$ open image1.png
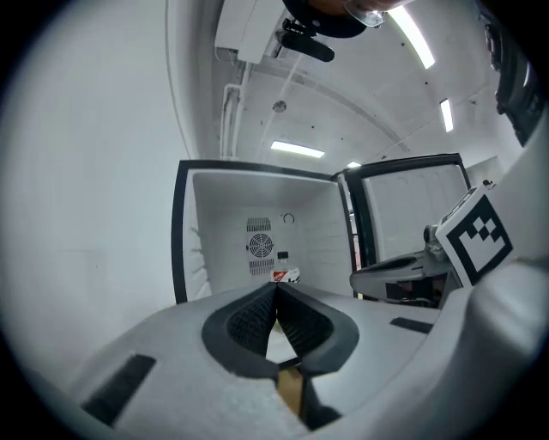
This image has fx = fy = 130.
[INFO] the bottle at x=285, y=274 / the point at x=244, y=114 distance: 3.10 m.
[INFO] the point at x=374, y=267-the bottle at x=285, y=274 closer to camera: The point at x=374, y=267.
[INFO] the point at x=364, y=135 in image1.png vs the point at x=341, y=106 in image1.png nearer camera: The point at x=341, y=106 in image1.png.
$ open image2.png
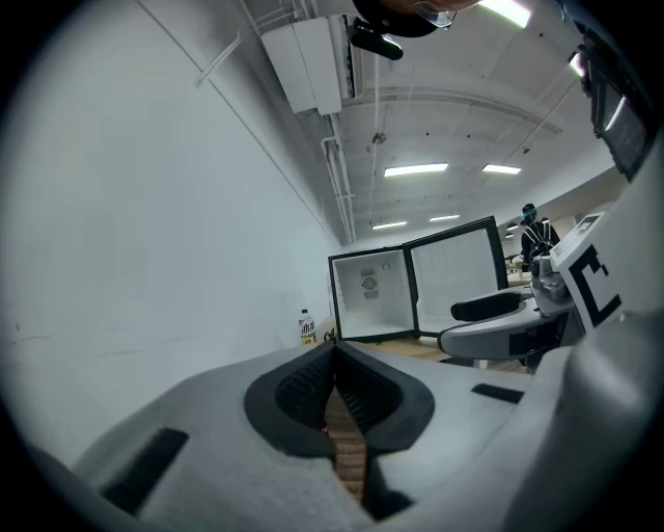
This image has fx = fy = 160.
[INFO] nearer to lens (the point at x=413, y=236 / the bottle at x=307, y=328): The bottle at x=307, y=328.
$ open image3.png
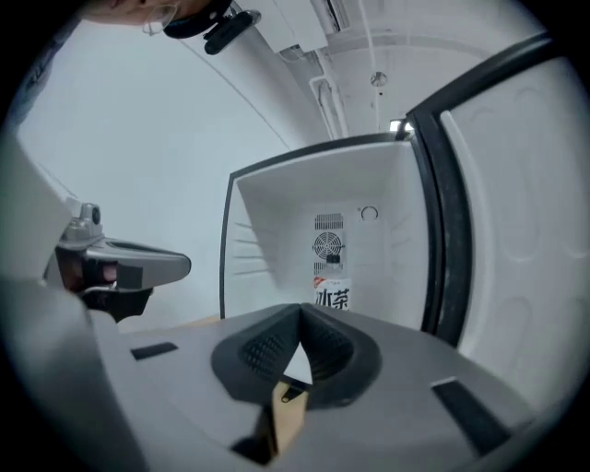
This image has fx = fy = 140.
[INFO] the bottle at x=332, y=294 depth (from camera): 0.25 m.
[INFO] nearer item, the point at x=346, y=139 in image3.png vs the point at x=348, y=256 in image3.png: The point at x=346, y=139 in image3.png.
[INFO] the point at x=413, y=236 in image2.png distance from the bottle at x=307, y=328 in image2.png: 5.27 m.
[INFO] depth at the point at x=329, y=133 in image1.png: 2.86 m.
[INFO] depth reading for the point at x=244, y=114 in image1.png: 2.24 m.
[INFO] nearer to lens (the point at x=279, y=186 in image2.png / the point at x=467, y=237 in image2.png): The point at x=467, y=237 in image2.png.
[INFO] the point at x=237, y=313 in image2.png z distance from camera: 0.61 m.
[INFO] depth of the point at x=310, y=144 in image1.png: 3.27 m.
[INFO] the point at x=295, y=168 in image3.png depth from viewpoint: 0.26 m.
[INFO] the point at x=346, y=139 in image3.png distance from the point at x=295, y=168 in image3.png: 0.11 m.
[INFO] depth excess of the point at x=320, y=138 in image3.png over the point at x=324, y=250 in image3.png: 2.25 m.
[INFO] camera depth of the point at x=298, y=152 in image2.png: 1.88 m.
